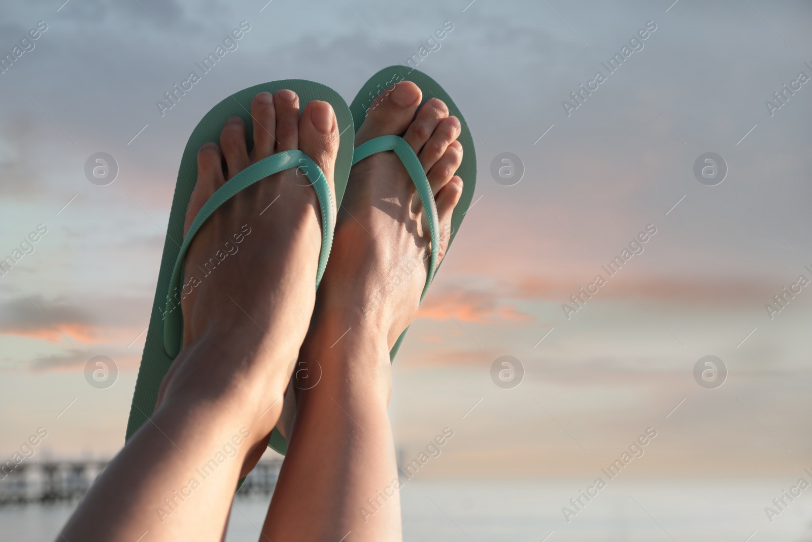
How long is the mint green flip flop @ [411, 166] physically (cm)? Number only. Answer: 25.7
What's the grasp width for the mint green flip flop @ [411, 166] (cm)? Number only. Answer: 8.1
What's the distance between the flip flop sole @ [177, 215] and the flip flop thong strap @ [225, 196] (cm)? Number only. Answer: 4.5
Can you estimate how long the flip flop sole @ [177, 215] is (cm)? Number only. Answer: 22.7
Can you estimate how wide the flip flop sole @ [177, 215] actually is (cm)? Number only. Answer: 9.4
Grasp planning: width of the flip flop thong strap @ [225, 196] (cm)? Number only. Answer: 7.5
